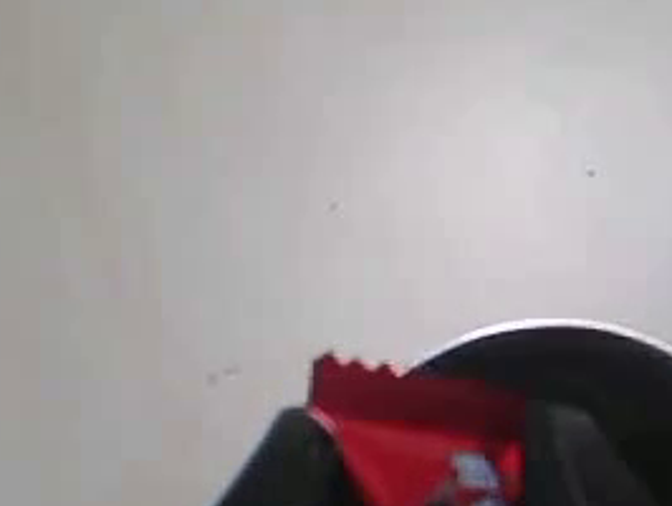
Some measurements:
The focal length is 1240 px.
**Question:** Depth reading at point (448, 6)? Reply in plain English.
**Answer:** Its depth is about 27.4 cm.

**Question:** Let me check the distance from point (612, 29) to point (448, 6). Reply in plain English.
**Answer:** About 4.2 cm.

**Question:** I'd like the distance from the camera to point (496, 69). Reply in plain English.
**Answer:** 26.0 cm.

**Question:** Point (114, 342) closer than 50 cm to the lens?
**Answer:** Yes

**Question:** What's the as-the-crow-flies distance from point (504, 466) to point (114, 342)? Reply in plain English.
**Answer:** Estimated: 19.2 cm.

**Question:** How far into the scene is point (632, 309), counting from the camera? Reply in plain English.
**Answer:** The camera is 22.1 cm from point (632, 309).

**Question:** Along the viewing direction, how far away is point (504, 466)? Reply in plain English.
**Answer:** Close to 10.3 cm.

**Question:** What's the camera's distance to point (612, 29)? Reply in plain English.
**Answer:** I'd say 24.9 cm.

